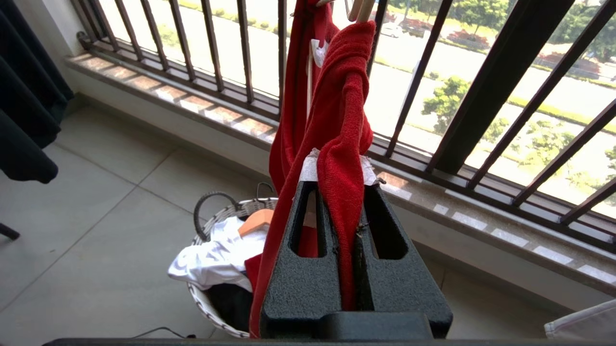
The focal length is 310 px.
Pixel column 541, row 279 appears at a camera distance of 0.89 m.
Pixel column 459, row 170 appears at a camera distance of 0.90 m.
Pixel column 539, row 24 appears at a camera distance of 0.59 m.
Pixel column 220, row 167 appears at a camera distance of 1.30 m.
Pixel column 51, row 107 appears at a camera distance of 0.69 m.
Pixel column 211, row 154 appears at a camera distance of 1.27 m.
